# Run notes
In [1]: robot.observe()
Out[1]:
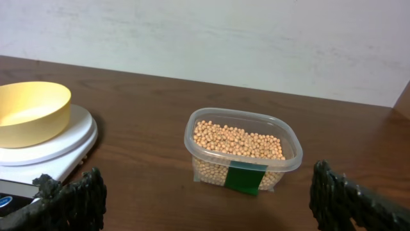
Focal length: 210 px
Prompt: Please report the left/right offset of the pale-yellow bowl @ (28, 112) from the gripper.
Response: left by 27.2 centimetres

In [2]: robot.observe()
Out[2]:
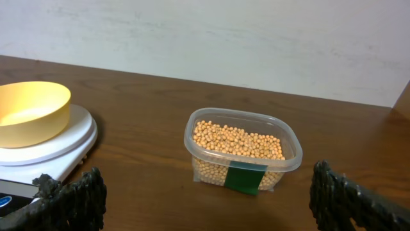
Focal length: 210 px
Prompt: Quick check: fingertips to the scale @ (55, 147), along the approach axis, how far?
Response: 16.0 centimetres

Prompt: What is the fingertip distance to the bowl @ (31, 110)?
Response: 35.4 centimetres

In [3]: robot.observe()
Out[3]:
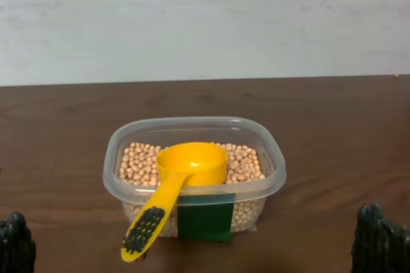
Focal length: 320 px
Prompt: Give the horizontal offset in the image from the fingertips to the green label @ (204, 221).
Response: right by 1.5 centimetres

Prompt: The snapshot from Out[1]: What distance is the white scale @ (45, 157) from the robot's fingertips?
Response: 26.5 centimetres

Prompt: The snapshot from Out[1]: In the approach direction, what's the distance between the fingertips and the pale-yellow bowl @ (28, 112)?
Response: 21.8 centimetres

